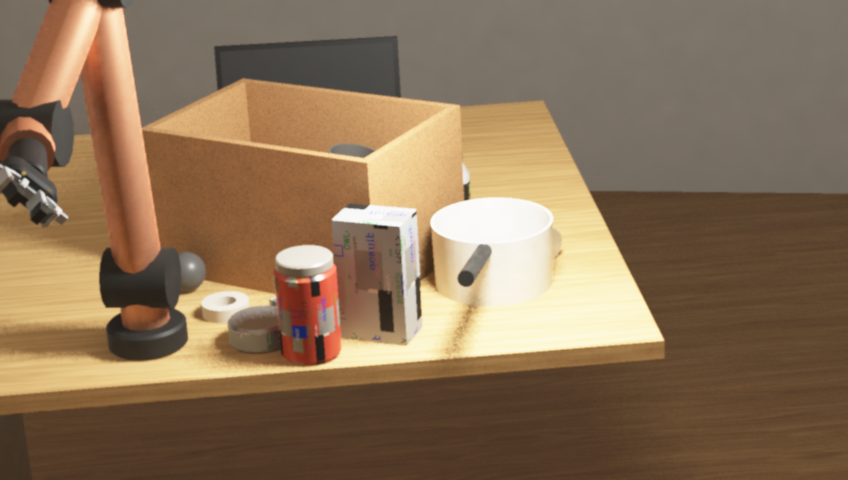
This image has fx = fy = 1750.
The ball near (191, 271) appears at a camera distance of 8.1 ft.
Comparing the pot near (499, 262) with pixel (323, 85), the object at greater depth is pixel (323, 85).
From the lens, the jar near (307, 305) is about 7.3 ft away.
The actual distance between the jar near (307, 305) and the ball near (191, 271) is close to 1.0 ft.
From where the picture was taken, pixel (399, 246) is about 7.4 ft away.
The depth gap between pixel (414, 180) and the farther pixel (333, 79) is 1.8 ft.
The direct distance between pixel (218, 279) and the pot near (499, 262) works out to 1.4 ft.
